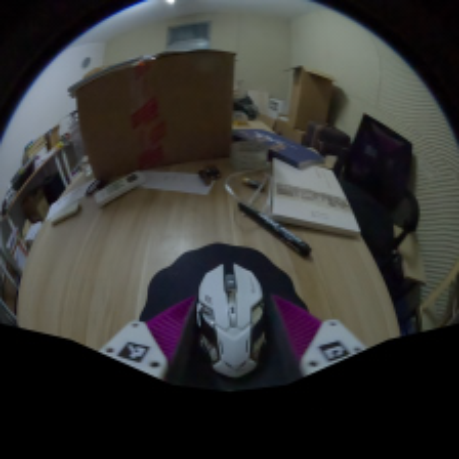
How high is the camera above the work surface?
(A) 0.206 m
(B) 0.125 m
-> A
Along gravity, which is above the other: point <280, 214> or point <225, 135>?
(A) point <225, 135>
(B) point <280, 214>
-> A
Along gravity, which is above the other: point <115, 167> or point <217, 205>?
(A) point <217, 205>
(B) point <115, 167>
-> B
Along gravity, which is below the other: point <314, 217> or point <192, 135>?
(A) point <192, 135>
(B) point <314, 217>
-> B
